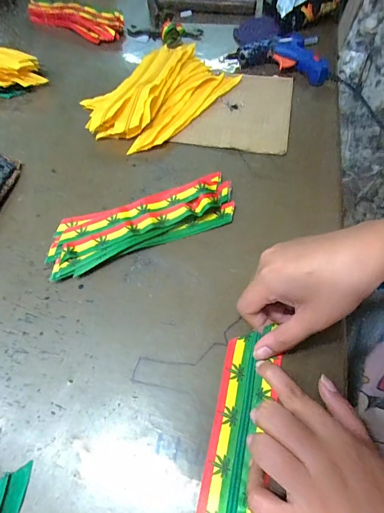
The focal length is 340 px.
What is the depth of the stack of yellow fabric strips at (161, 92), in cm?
45.2
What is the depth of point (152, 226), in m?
0.34
